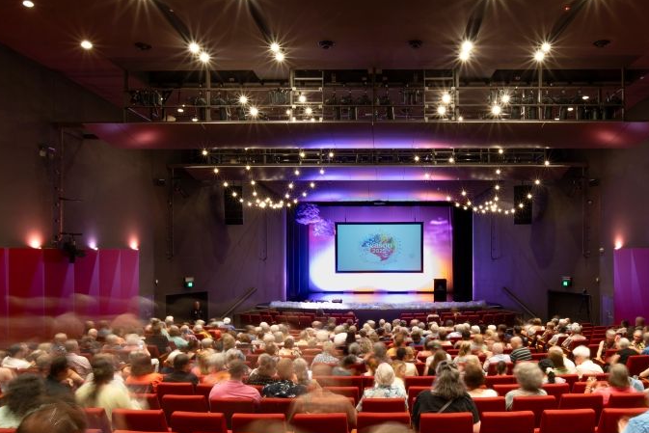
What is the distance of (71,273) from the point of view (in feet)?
45.4

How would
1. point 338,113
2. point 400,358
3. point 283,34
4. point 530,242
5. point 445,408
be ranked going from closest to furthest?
point 445,408
point 400,358
point 283,34
point 338,113
point 530,242

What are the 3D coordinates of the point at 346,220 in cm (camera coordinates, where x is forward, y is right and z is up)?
(2848, 133, -28)

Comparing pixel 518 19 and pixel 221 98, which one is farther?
pixel 221 98

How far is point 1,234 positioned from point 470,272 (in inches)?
834

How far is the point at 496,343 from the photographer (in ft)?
28.0

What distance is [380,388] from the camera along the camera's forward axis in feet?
17.1

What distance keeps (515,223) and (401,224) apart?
729 centimetres

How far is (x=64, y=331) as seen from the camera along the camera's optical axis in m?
12.9

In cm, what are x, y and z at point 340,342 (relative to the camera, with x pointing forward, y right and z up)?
(952, 34, -236)

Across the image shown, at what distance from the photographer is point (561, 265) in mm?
18981

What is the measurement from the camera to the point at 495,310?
20.9m

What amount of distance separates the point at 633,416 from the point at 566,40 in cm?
875

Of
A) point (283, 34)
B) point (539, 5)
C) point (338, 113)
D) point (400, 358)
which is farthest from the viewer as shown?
point (338, 113)

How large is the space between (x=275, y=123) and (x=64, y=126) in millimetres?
5237

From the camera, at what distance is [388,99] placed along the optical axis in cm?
1350

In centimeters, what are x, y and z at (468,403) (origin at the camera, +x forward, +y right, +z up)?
(414, 121, -157)

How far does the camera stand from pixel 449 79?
13500 mm

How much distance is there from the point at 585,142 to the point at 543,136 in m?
1.17

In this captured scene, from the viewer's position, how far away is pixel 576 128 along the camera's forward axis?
12.0 metres

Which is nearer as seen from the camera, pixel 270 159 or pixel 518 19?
pixel 518 19

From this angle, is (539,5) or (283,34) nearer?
(539,5)

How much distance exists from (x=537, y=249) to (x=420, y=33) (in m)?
13.4
